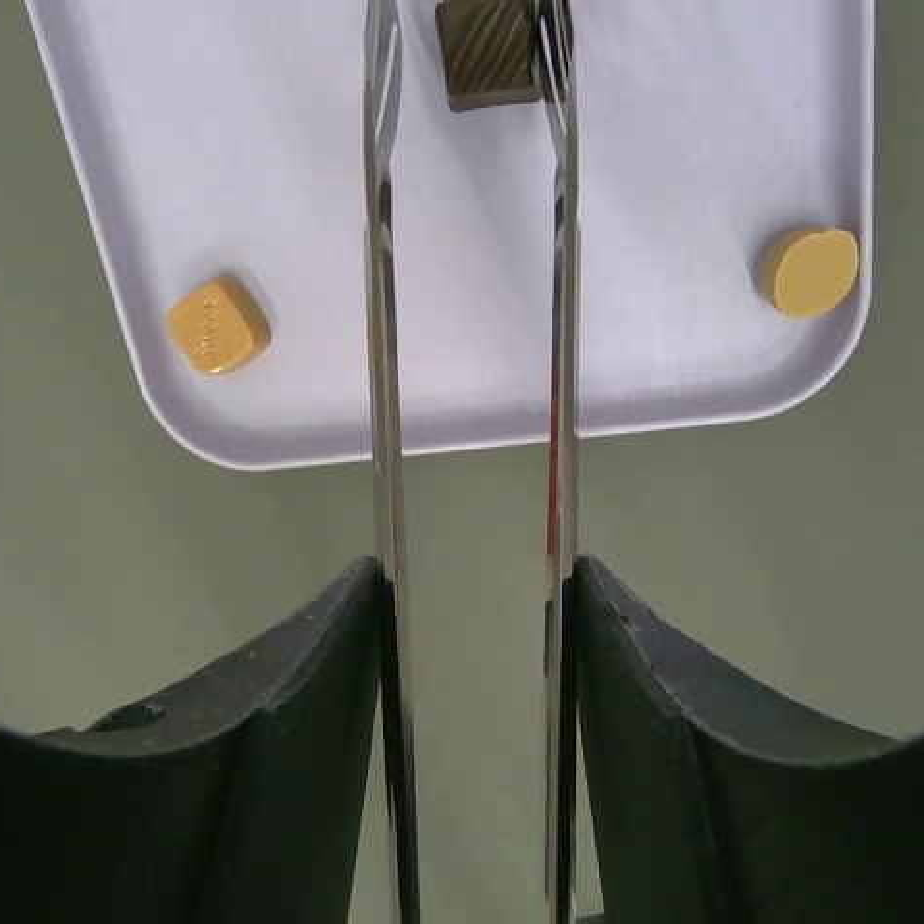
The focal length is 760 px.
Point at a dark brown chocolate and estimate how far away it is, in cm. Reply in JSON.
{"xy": [487, 56], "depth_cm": 19.2}
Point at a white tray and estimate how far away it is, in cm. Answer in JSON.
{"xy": [692, 195], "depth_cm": 21.3}
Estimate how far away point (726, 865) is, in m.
0.058
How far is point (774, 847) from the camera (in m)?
0.050
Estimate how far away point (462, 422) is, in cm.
24.2
